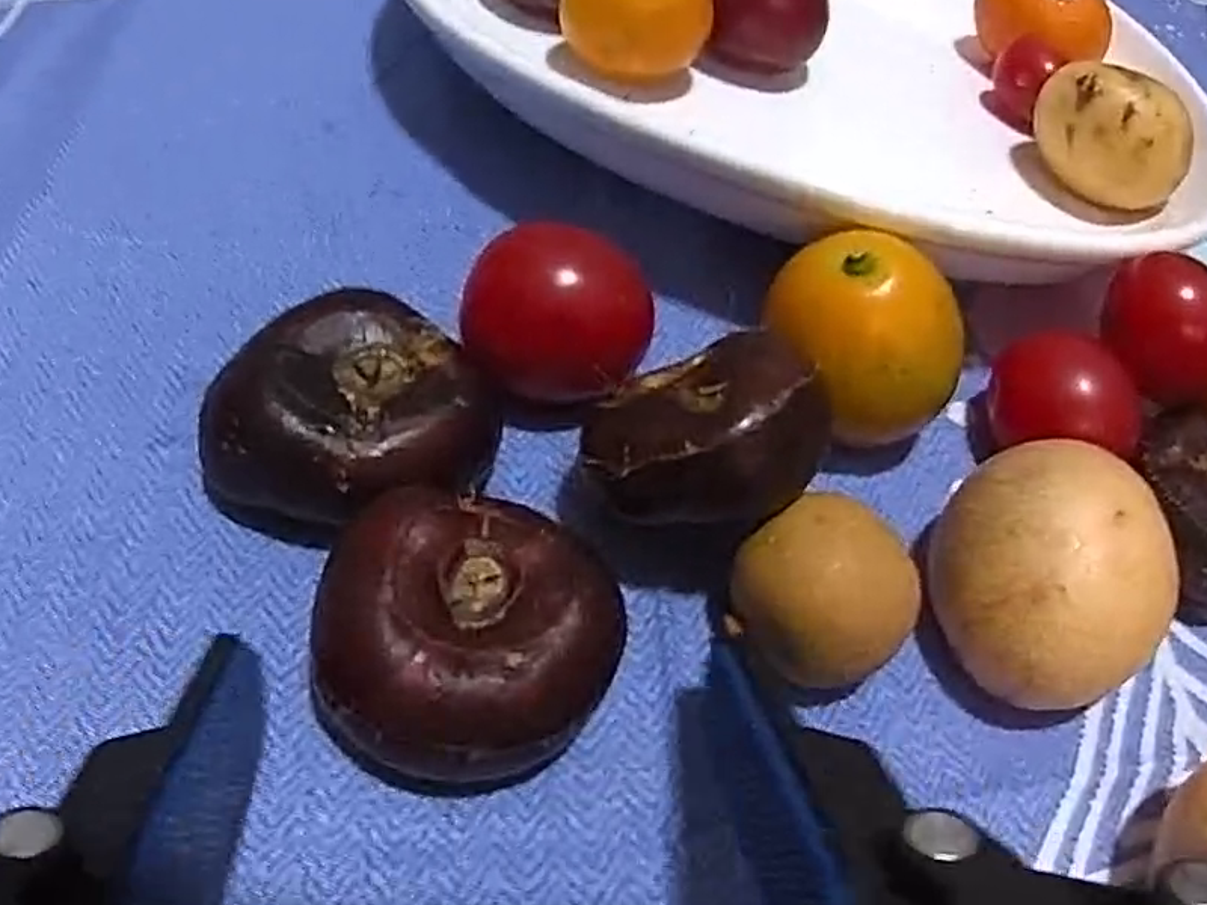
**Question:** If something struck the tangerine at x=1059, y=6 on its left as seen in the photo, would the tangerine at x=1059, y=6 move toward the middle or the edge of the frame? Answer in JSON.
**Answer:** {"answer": "the edge"}

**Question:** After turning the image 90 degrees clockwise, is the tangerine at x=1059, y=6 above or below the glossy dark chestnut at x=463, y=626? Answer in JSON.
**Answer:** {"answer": "below"}

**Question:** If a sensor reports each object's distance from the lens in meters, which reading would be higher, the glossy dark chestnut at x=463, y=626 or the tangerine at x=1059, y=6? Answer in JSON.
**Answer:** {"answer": "the tangerine"}

